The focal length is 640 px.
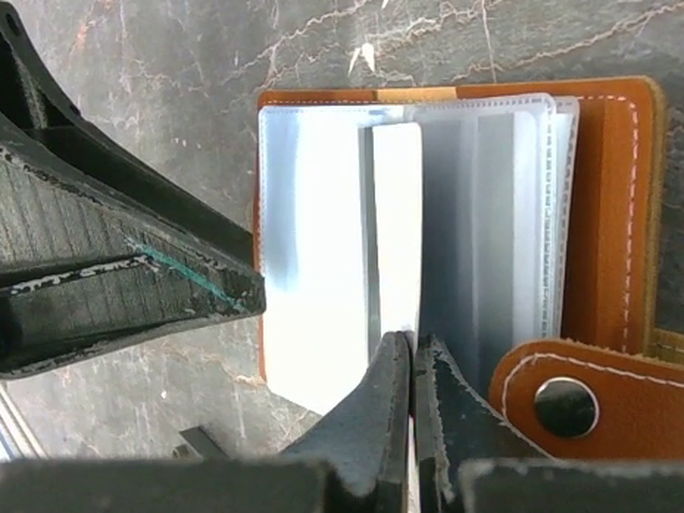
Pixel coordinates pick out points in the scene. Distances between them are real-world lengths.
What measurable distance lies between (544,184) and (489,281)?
25mm

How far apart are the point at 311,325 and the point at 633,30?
0.392 feet

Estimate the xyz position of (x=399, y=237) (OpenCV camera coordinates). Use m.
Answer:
(0.014, -0.004, 0.150)

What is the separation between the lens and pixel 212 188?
0.267m

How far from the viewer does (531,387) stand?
0.356 ft

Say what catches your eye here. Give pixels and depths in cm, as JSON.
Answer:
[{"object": "white credit card", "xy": [394, 227], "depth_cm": 15.2}]

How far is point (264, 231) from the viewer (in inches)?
8.18

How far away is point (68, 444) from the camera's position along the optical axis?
0.498 meters

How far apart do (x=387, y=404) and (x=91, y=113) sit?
322 millimetres

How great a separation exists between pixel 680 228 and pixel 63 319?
16.3 cm

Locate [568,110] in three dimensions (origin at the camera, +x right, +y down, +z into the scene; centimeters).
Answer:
(4.1, -2.6, 11.0)

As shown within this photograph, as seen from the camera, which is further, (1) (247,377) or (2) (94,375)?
(2) (94,375)

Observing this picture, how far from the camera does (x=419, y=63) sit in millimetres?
166

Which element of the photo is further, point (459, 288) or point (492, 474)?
point (459, 288)

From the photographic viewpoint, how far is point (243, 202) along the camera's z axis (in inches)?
9.76

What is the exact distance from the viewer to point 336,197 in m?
0.179

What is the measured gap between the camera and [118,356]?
0.383 m

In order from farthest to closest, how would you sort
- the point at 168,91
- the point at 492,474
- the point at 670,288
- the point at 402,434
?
the point at 168,91 → the point at 670,288 → the point at 402,434 → the point at 492,474
